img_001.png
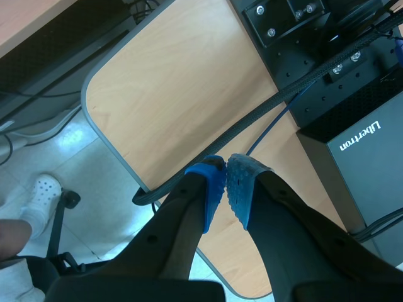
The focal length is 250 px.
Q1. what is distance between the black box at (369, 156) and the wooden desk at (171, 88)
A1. 0.281 m

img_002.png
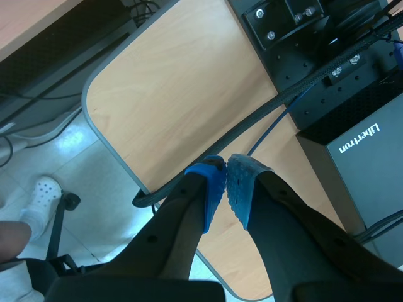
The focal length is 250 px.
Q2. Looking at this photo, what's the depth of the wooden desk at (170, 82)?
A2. 0.334 m

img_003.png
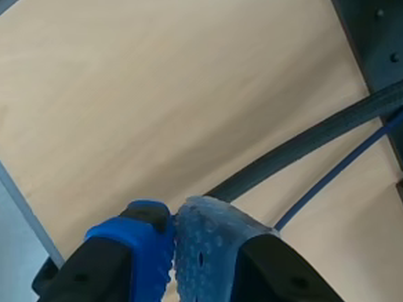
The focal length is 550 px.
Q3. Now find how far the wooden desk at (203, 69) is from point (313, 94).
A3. 0.076 m

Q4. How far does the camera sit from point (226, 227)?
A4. 0.108 m

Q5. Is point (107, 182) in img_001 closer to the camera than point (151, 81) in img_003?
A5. No

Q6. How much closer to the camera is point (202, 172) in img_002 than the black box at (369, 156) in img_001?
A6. 0.224 m

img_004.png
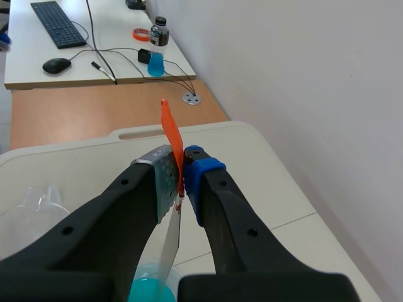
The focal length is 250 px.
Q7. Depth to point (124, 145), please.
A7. 0.476 m

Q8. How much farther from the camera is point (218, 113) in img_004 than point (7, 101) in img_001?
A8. 0.473 m

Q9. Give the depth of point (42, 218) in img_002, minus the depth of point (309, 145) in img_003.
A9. 0.625 m

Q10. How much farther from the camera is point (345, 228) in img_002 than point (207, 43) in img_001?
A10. 0.103 m

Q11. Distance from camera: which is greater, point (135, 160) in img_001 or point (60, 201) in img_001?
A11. Point (60, 201) in img_001

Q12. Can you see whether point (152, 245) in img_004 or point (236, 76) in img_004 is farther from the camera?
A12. Point (236, 76) in img_004

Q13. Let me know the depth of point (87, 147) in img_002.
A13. 1.035 m

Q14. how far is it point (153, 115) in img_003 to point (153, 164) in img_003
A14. 0.034 m

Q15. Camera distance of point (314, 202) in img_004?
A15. 0.658 m

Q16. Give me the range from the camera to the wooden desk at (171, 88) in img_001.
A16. 0.336 m

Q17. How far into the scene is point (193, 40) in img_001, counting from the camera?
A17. 0.324 m

